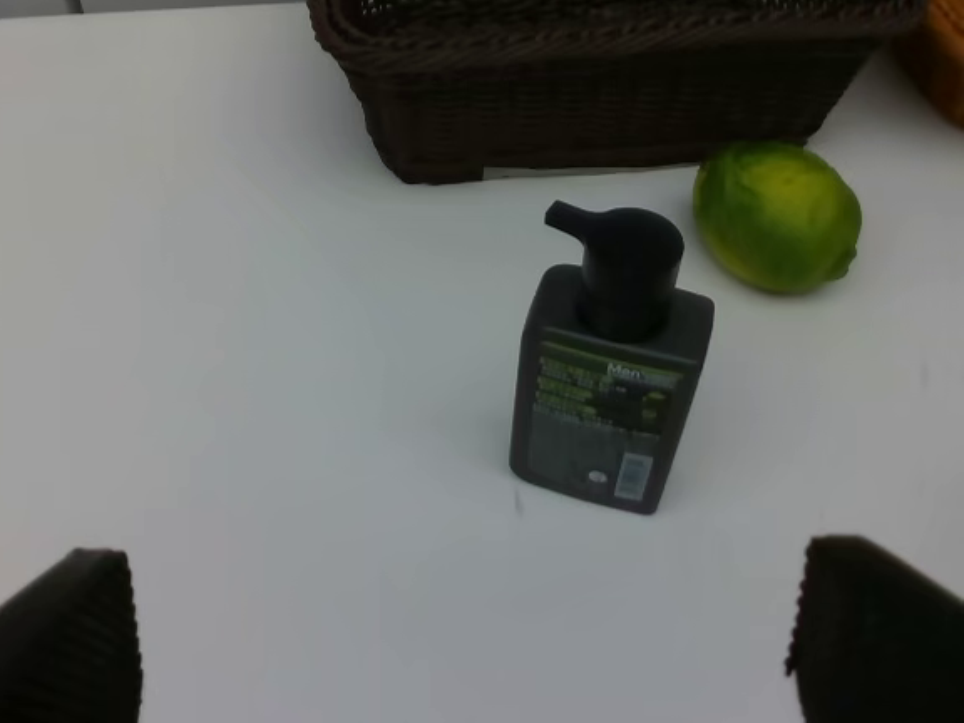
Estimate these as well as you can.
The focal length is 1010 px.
- If the green citrus were stacked directly on top of the dark bottle at x=616, y=342, which way would the green citrus have to shift sideways in the image: left or right?
1) left 2) right
- 1)
- If I stand where the camera is, which way do I move my hand to go from the dark bottle at x=616, y=342 to the green citrus, left or right?
1) right 2) left
- 1)
- Which is nearer to bumping into the top border of the picture: the dark bottle at x=616, y=342 or the green citrus?
1) the green citrus 2) the dark bottle
- 1)
